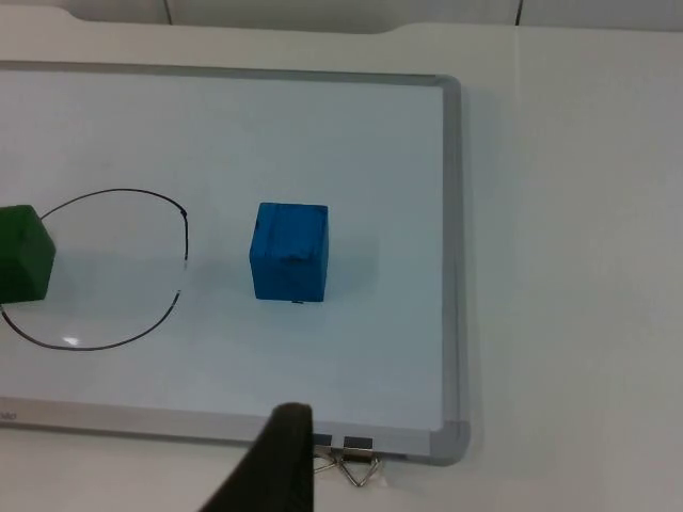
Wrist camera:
What is the Euclidean distance between the spot at 217,268 and the spot at 487,288 (cm)? approximately 19.9 centimeters
Distance of the spot at 46,68 from camera < 33 centimeters? no
Distance of the spot at 80,120 from the lens (cm)? approximately 60.2 centimeters
What's the distance to the spot at 217,268 from the camera position (cm)? approximately 48.4 centimeters
Order the spot at 487,288 and the spot at 160,180 by distance to the camera: which is closest? the spot at 487,288
